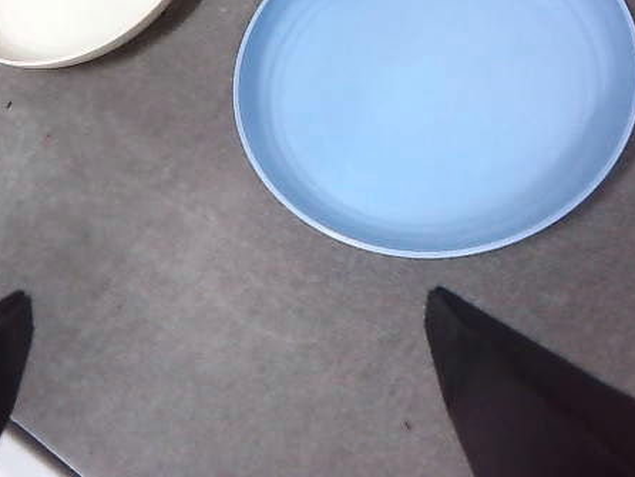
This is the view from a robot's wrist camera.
Prompt: Relative to my fingertips, how far to the side is the blue plate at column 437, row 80? I need it in inches. Reply in plain English.
Response: It comes to 4 inches to the right.

Prompt: How much farther forward along the gripper's axis is the blue plate than the fingertips? I need it in inches. Reply in plain English.
Response: Roughly 9 inches.

